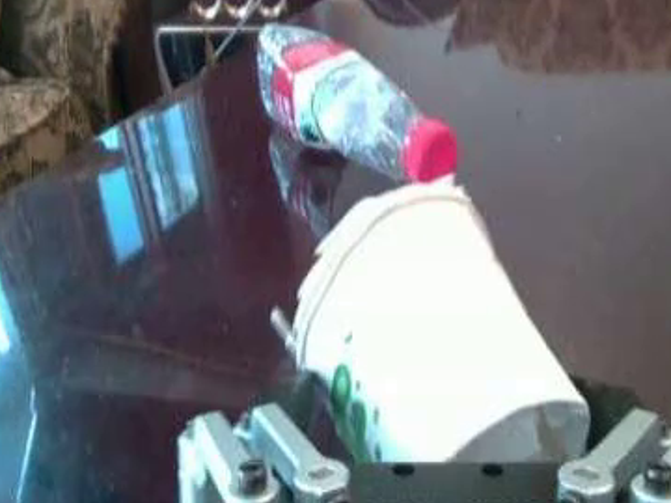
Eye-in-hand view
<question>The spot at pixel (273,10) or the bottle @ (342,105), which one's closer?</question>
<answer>The bottle @ (342,105).</answer>
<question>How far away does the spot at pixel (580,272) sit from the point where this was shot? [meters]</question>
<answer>0.27 m.</answer>
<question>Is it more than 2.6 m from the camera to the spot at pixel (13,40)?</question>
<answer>No.</answer>
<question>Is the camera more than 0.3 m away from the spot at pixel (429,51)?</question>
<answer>Yes.</answer>
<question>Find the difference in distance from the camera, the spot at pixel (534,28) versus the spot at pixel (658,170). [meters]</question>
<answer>0.26 m.</answer>
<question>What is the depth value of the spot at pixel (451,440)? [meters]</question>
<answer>0.14 m.</answer>
